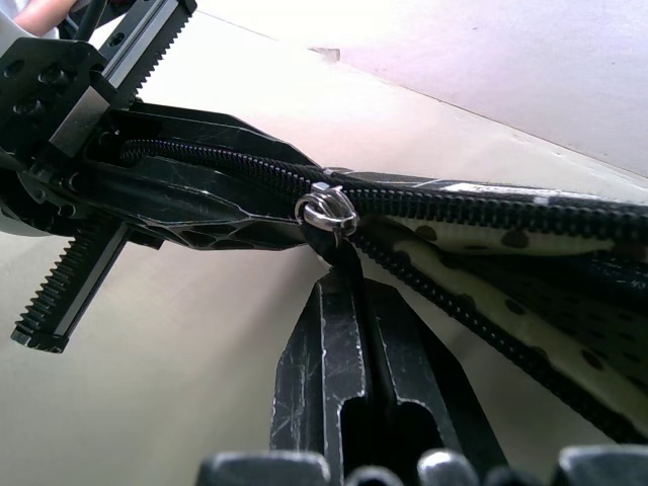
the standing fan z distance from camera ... Not in view
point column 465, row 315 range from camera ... 74 millimetres
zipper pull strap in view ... Yes
